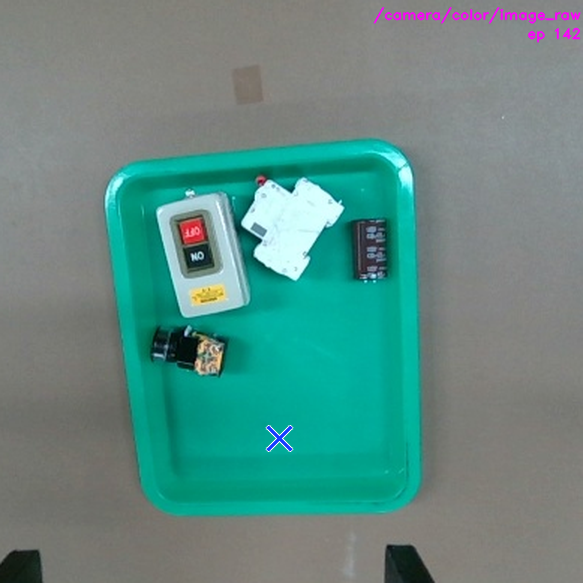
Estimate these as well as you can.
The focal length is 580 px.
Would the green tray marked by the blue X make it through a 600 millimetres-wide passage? Yes
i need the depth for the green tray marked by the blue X About 560 millimetres
